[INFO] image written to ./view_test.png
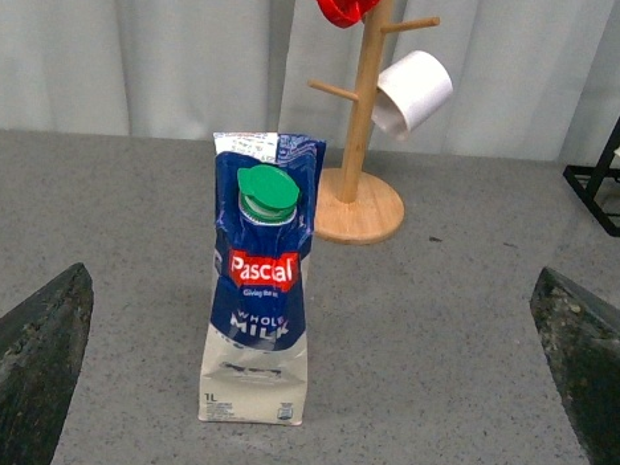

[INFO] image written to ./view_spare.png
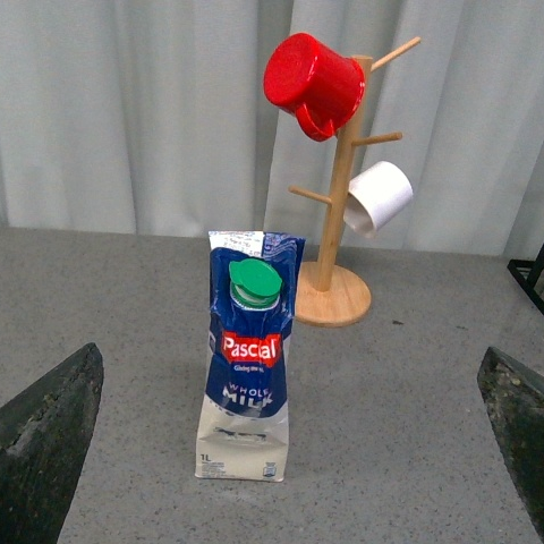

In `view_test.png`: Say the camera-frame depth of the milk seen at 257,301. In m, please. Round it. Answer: 0.28
